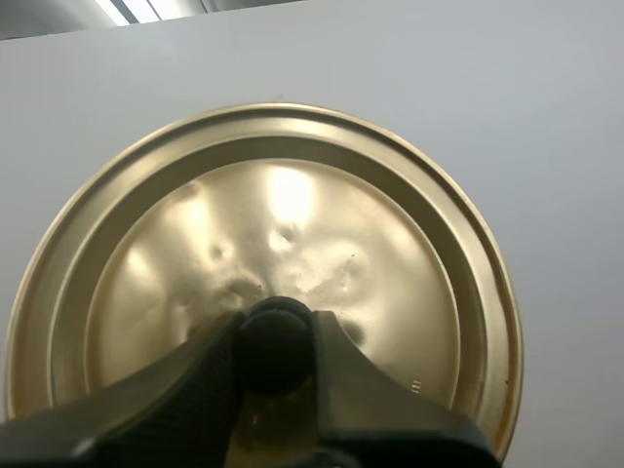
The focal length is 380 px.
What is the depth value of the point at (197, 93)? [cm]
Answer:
33.6cm
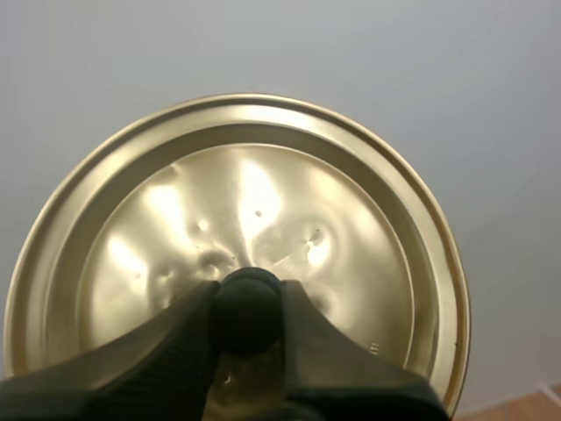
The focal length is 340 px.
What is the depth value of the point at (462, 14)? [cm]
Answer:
31.8cm
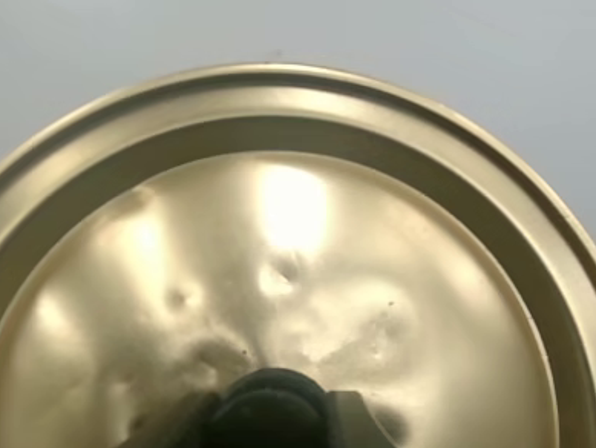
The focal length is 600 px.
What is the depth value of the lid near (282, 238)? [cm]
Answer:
15.5cm
